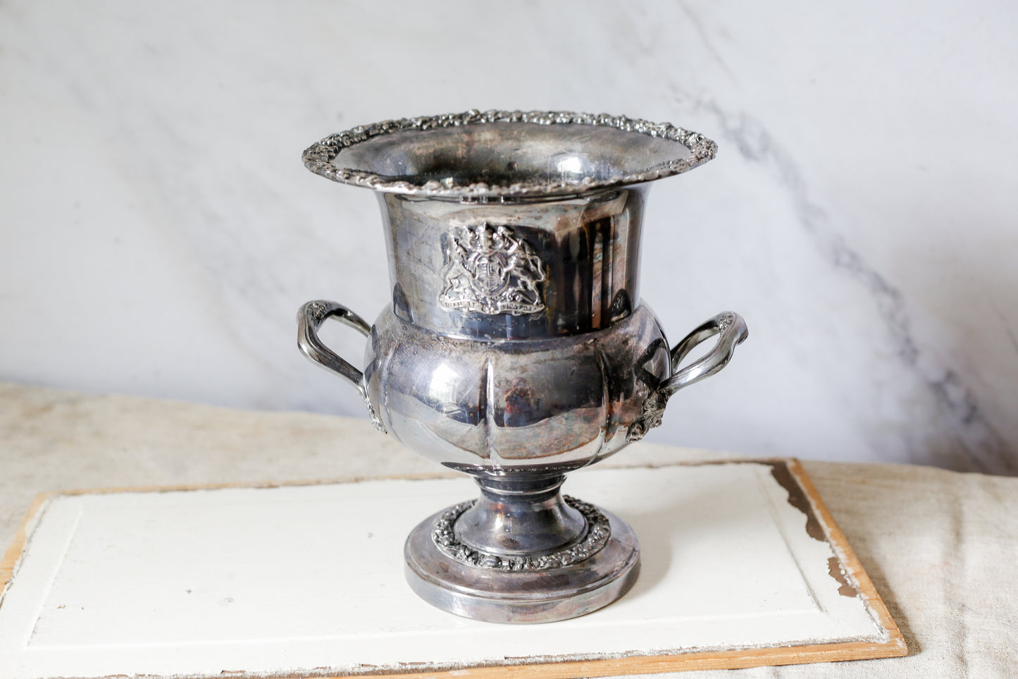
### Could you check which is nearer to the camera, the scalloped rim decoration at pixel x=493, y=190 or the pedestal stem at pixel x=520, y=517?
scalloped rim decoration

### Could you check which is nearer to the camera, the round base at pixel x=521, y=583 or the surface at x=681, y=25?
round base at pixel x=521, y=583

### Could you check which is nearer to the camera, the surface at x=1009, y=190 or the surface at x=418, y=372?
surface at x=418, y=372

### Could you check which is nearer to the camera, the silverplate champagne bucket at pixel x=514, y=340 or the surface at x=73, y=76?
silverplate champagne bucket at pixel x=514, y=340

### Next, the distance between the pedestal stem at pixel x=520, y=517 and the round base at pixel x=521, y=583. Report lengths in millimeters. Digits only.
43

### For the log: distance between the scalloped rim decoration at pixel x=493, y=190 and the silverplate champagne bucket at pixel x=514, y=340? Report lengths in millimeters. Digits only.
89

